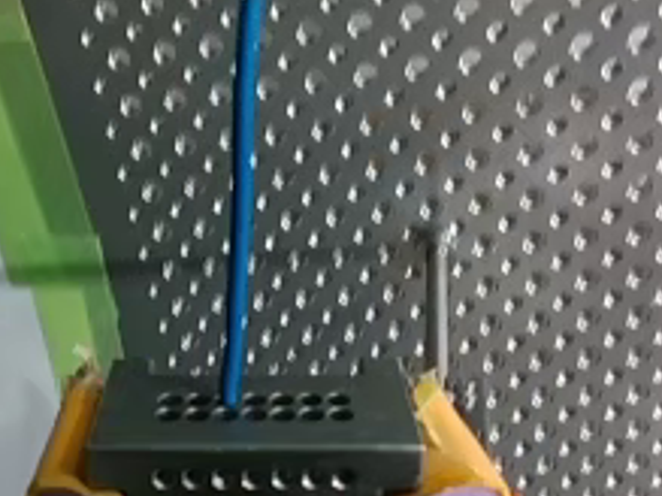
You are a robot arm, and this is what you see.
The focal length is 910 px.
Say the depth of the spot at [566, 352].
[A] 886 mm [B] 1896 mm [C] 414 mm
C

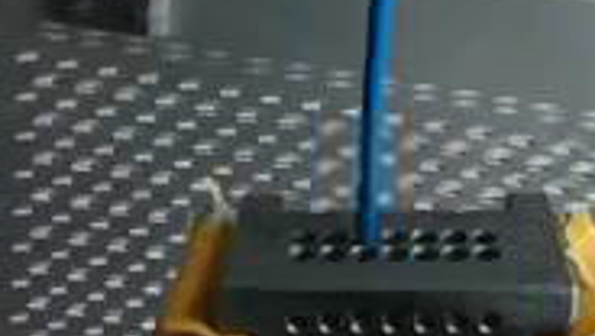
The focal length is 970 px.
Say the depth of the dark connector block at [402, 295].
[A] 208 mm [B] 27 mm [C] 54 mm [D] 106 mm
D

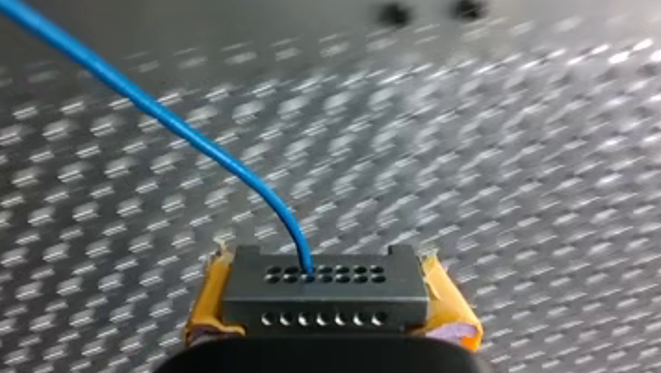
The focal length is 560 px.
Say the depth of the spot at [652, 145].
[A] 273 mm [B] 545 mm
A

